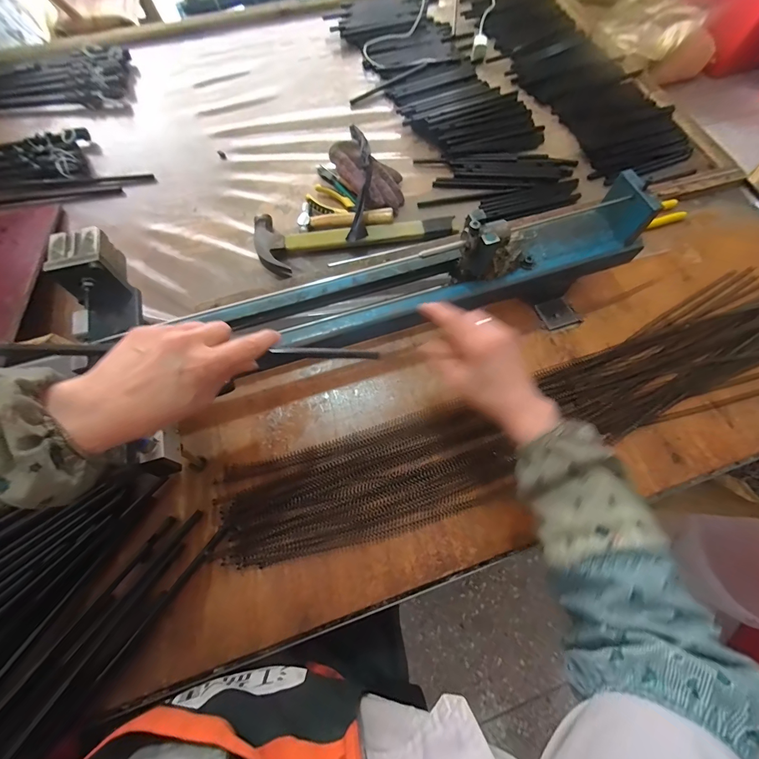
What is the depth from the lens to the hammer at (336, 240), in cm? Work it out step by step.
Opposite edges: (253, 231), (450, 234)
True span across the line of sight ≈ 32.6 cm
Span in the image = √((450 - 253)² + (234 - 231)²) = 197 px
Focal length ≈ 350 px
Depth = focal length · true span / span in the image = 350 · 32.6 / 197 = 57.9 cm
